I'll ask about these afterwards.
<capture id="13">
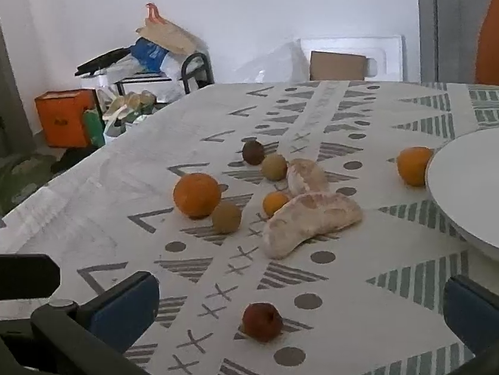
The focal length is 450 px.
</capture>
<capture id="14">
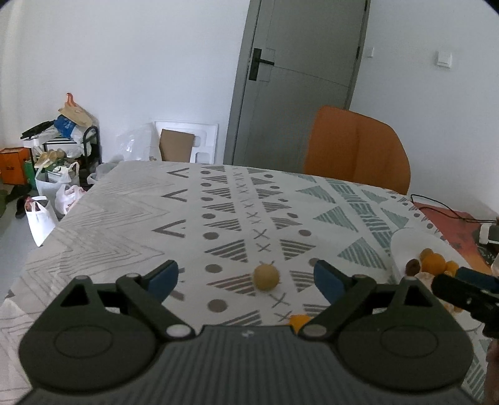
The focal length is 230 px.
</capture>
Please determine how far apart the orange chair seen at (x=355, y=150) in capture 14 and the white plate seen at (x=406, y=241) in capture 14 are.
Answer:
roughly 567 millimetres
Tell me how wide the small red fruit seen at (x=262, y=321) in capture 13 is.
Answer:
roughly 27 millimetres
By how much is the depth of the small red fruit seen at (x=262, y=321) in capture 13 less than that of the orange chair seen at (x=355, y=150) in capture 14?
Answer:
513 millimetres
